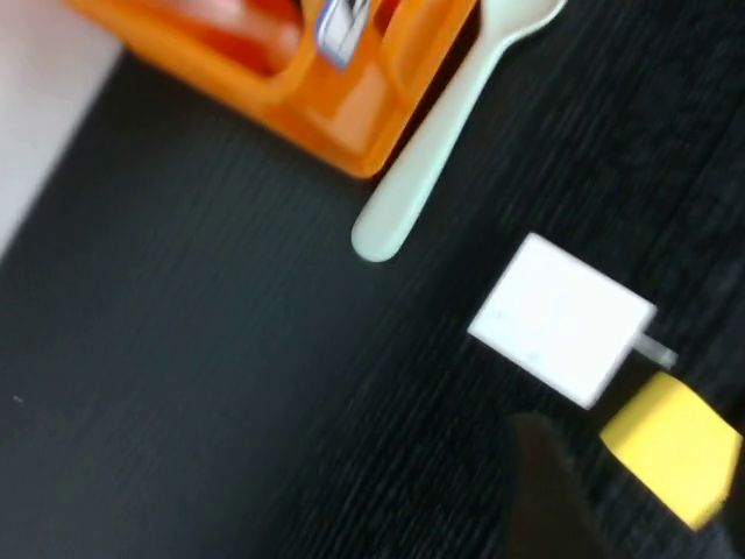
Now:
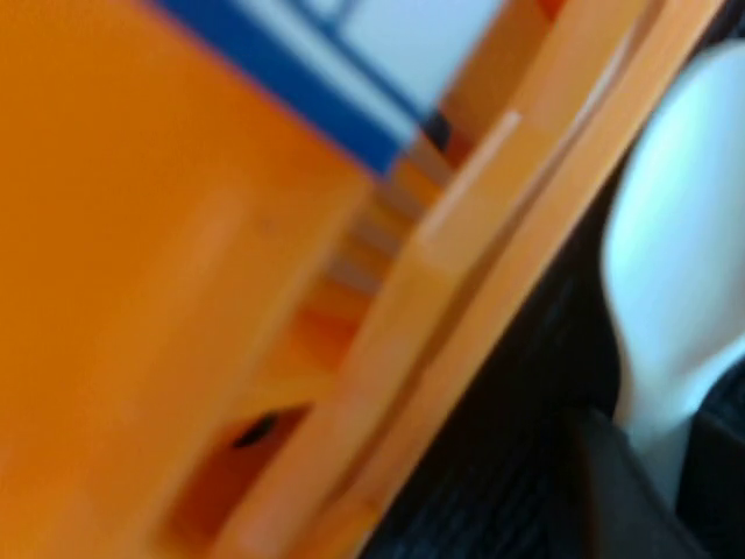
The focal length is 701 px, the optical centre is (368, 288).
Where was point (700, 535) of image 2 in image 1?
on the gripper
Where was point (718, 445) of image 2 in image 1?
on the gripper
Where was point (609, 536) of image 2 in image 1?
on the gripper
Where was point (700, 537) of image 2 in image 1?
on the gripper
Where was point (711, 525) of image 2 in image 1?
on the gripper
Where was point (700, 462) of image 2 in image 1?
on the gripper
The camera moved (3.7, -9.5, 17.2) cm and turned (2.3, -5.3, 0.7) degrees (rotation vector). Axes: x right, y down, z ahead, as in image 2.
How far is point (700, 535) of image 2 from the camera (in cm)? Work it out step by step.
In image 1: it moves with the camera, so can't triangulate
Depth ≈ 10.6 cm
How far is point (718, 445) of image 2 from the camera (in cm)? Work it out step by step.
In image 1: it moves with the camera, so can't triangulate
Depth ≈ 10.2 cm
